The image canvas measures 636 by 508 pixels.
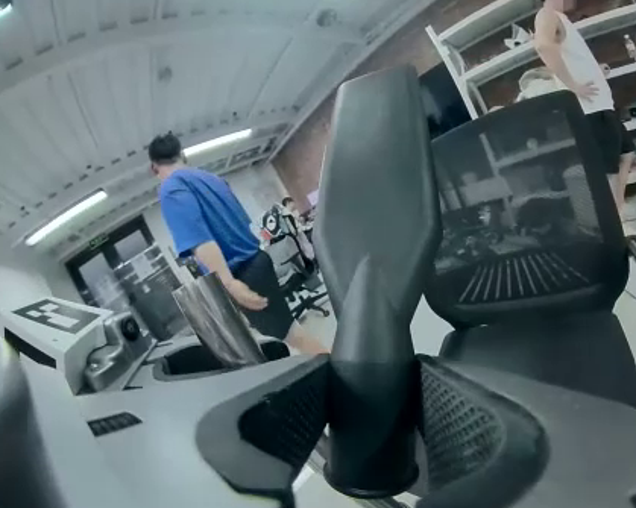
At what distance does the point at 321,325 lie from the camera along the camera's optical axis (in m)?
2.275

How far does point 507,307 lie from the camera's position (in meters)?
0.449

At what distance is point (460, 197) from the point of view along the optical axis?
48.5 cm

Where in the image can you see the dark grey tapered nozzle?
[377,260]

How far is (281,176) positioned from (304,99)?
216.5cm

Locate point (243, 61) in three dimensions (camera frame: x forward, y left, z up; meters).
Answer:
(2.328, 1.017, 2.282)

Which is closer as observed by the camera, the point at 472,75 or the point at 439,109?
the point at 472,75

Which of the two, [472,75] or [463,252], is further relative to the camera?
[472,75]

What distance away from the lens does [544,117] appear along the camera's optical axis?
0.959 feet

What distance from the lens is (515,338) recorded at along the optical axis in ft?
1.405

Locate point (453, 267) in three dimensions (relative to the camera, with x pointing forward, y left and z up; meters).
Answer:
(0.517, -0.339, -0.038)

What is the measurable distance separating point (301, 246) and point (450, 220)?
206.1 cm

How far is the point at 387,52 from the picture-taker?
235.3 centimetres

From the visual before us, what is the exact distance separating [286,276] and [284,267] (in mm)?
98

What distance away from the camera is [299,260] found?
2.457m

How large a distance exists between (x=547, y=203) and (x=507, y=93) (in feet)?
8.223

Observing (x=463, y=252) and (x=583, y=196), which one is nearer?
(x=583, y=196)

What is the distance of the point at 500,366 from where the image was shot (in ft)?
1.332
